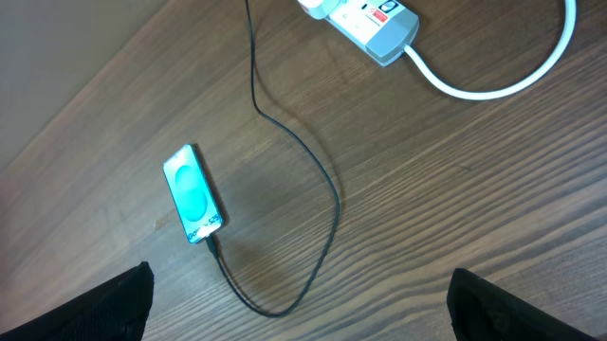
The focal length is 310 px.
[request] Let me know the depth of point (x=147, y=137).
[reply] Roughly 54.4 centimeters
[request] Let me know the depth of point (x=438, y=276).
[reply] Roughly 31.9 centimeters
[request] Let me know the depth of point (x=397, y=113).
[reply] Roughly 36.6 centimeters
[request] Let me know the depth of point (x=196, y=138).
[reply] Roughly 49.4 centimeters
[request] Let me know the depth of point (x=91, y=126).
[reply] Roughly 62.3 centimeters
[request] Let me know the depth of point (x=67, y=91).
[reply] Roughly 65.9 centimeters
